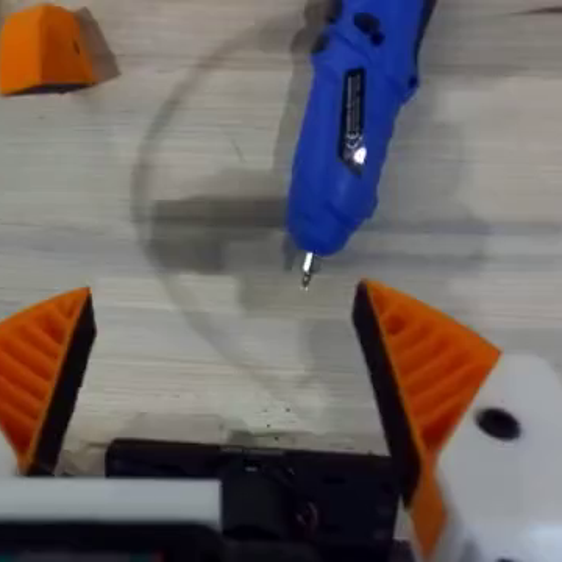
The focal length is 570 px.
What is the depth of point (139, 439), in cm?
39.5
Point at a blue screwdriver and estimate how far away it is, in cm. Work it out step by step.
Position in the image: (366, 49)
Opposite edges: (300, 130), (386, 147)
Size in the image = sqrt((386 - 300)**2 + (147 - 130)**2) = 88 px
Actual size ~ 4.3 cm
Depth = focal length * actual size / size in the image = 570 * 4.3 / 88 = 27.9 cm
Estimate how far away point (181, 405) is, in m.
0.385
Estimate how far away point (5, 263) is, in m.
0.362
